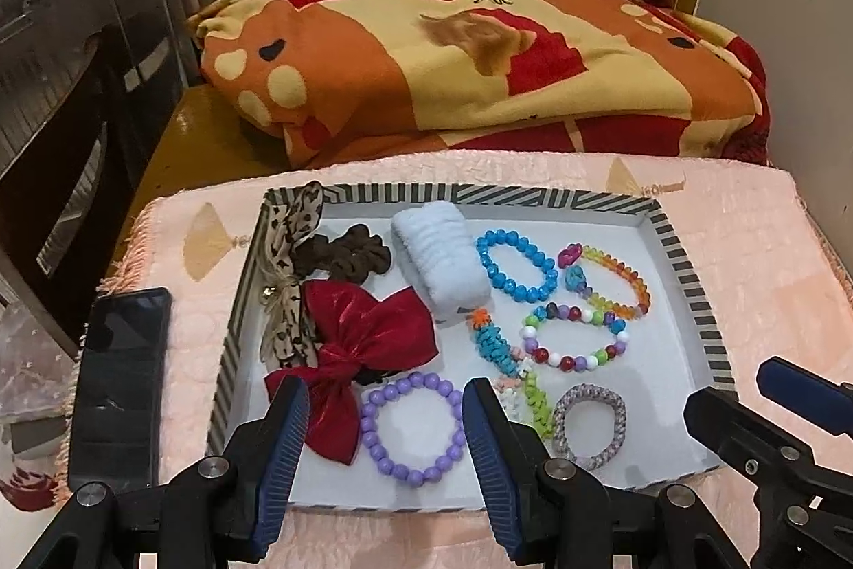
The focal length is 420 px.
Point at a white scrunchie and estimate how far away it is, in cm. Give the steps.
Position in the image: (441, 262)
Endpoints: (402, 276), (476, 249)
Size in pixels = √((476 − 402)² + (276 − 249)²) = 79 px
Real size ≈ 5.5 cm
Distance from the camera = focal length × real size / size in pixels = 420 × 5.5 / 79 = 29.2 cm
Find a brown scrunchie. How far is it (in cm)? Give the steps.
Position in the image: (345, 260)
Endpoints: (293, 269), (389, 248)
Size in pixels = √((389 − 293)² + (269 − 248)²) = 98 px
Real size ≈ 6.9 cm
Distance from the camera = focal length × real size / size in pixels = 420 × 6.9 / 98 = 29.6 cm
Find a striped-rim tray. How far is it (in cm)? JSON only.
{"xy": [689, 280], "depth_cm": 26.2}
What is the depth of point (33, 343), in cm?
57.4
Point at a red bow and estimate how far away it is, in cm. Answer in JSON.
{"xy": [365, 352], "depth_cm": 24.2}
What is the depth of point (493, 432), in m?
0.09
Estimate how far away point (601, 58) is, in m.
0.32
